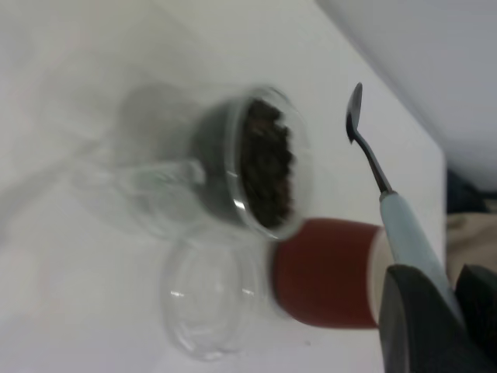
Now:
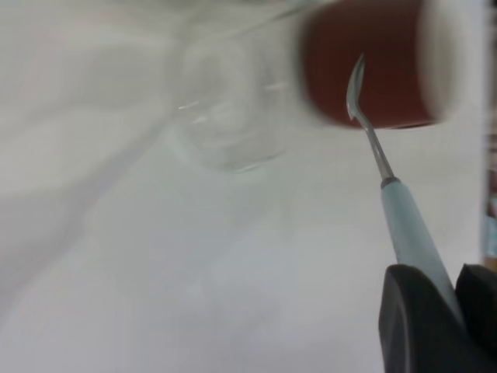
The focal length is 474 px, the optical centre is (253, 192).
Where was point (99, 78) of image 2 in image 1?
[98, 274]
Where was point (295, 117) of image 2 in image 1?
[252, 307]
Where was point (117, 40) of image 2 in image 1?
[118, 245]
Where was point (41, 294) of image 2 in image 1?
out of view
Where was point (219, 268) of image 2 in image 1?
out of view
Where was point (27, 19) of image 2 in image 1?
[55, 231]
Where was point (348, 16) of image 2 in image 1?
[301, 231]
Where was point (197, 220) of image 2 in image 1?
out of view
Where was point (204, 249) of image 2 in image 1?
out of view
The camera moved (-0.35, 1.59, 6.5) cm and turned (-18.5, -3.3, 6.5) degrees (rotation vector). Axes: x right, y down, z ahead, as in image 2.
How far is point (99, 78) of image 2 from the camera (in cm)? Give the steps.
In image 1: (98, 274)
Lens distortion: small
With the camera's turn undone = (98, 274) rotated by (18.5, 3.3, -6.5) degrees = (130, 135)
Parallax in y = 135 − 78 = 57 px
Pixels from centre = 135 − 192 = -57 px
Depth = (focal length × move down − pixels from centre × move ahead) ÷ parallax = (474 × 1.59 − (-57) × 6.5) ÷ 57 = (753.66 − (-370.5)) ÷ 57 = 1124.16 ÷ 57 = 19.7 cm
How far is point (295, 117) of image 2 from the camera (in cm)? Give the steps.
In image 1: (252, 307)
Lens distortion: small
With the camera's turn undone = (252, 307) rotated by (18.5, 3.3, -6.5) degrees = (283, 150)
Parallax in y = 150 − 117 = 33 px
Pixels from centre = 150 − 192 = -42 px
Depth = (focal length × move down − pixels from centre × move ahead) ÷ parallax = (474 × 1.59 − (-42) × 6.5) ÷ 33 = (753.66 − (-273)) ÷ 33 = 1026.66 ÷ 33 = 31.1 cm
